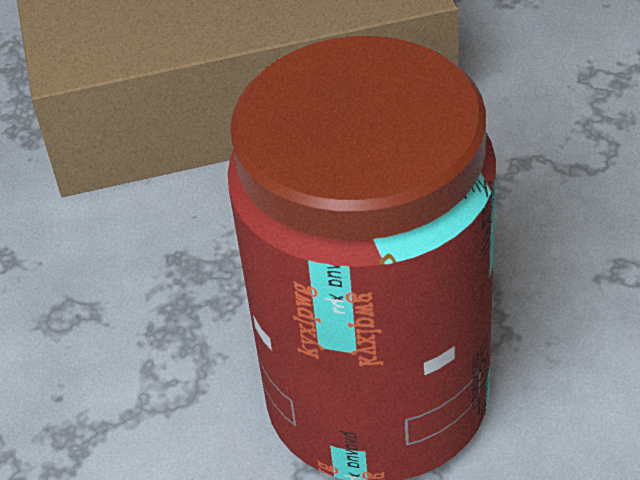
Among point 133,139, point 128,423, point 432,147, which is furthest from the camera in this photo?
point 133,139

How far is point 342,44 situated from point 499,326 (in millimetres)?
140

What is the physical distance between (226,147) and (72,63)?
7.0 cm

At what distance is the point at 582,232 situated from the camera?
512 mm

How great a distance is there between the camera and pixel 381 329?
1.249 feet

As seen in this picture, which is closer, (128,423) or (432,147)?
(432,147)

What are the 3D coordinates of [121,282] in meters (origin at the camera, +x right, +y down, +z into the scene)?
(-0.074, 0.016, 0.512)

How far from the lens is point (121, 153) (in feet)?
1.755

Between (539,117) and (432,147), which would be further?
(539,117)

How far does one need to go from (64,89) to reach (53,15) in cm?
4.6

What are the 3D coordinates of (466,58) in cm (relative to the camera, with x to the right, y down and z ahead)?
(6.3, -7.8, 58.4)

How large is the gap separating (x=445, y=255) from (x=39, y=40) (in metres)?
0.229

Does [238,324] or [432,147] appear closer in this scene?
[432,147]

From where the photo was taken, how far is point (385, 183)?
352 millimetres

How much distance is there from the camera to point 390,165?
35.7 cm

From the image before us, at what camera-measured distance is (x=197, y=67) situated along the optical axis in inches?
20.21

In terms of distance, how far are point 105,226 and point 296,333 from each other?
0.537 ft

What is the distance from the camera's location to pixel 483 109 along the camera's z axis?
0.371 metres

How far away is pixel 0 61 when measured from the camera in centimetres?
60.6

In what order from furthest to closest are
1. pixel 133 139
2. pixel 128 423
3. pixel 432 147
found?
pixel 133 139 → pixel 128 423 → pixel 432 147

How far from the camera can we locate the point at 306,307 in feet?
1.245

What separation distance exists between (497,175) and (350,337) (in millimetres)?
172

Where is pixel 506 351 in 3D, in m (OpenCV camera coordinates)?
(0.065, 0.039, 0.477)
